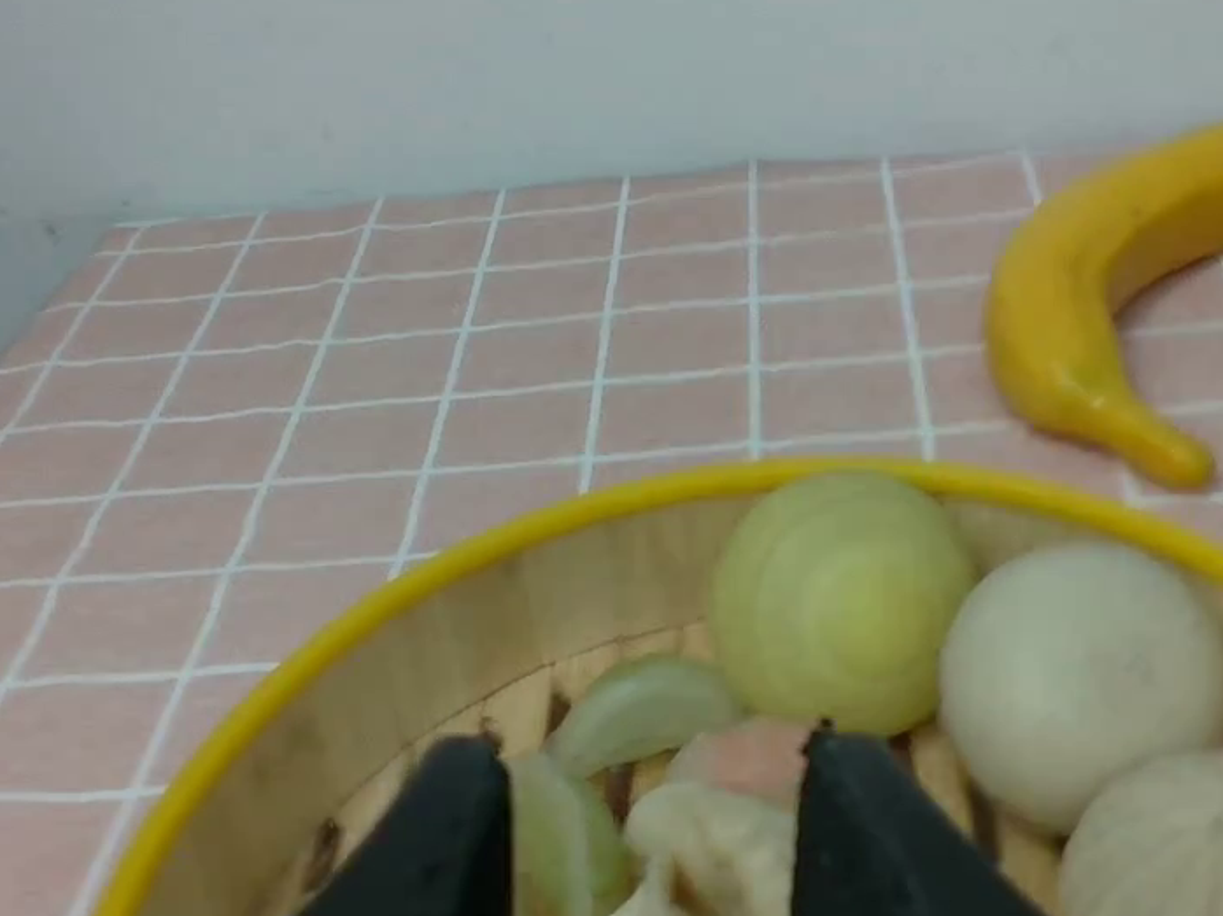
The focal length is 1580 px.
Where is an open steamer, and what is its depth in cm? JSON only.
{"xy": [388, 648], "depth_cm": 34.8}
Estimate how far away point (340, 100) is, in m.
0.612
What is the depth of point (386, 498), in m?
0.457
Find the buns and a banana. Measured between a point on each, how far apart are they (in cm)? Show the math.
Buns: at (1076, 673), depth ≈ 29.4 cm
Banana: at (1122, 265), depth ≈ 46.6 cm
Difference across the image ≈ 11.5 cm
Depth difference = 46.6 − 29.4 = 17.2 cm
Total distance = √(difference across the image² + depth difference²) = √(11.5² + 17.2²) = 20.7 cm
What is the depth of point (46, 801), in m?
0.372
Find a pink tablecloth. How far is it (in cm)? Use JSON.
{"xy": [542, 331], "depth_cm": 52.6}
